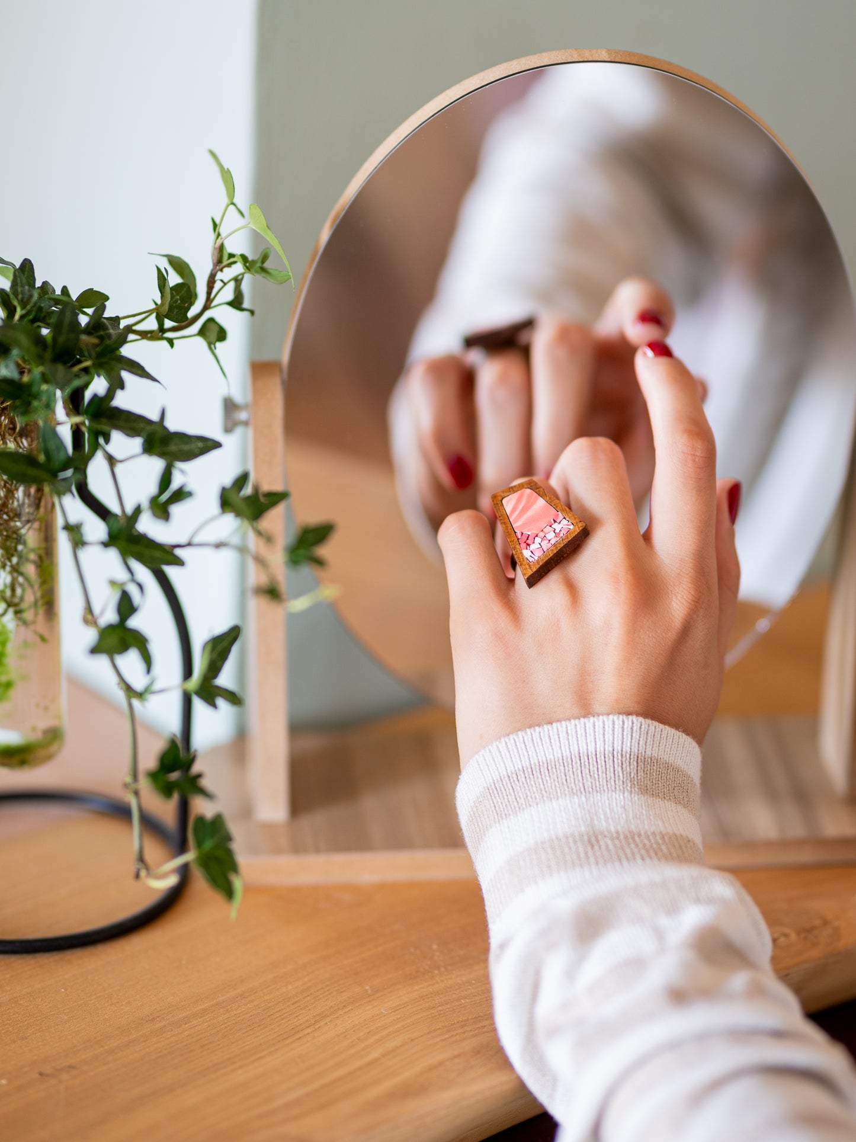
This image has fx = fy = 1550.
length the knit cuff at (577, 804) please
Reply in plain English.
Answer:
From one end to the other, the knit cuff at (577, 804) is roughly 8.0 cm.
